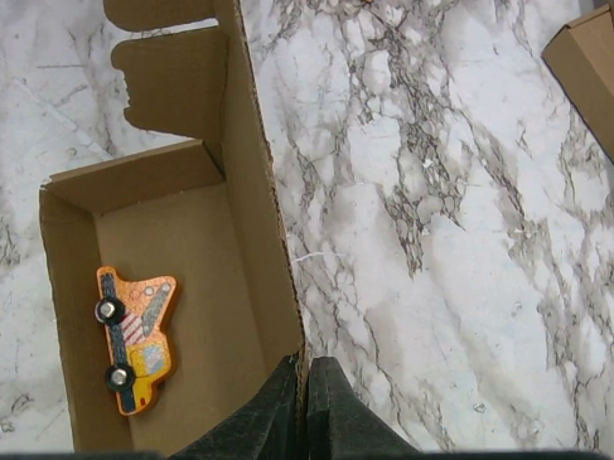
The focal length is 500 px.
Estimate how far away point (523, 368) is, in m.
0.357
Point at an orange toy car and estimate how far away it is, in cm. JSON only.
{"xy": [133, 310], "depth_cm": 28.9}
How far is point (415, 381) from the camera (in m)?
0.341
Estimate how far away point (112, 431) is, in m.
0.276
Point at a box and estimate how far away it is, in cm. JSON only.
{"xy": [581, 54], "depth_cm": 38.8}
